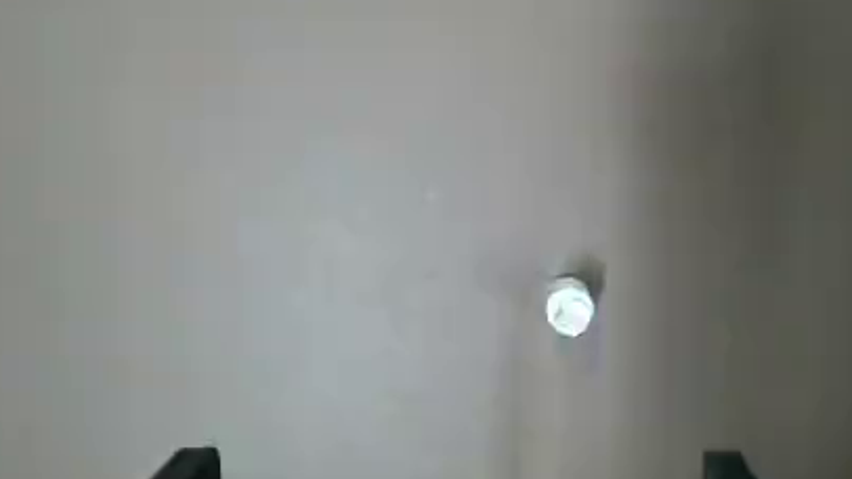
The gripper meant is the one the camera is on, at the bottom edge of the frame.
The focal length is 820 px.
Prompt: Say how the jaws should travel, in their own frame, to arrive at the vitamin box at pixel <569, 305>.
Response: 0.043 m to the right; 0.075 m down; 0.404 m forward

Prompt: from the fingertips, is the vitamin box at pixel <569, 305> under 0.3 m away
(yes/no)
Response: no

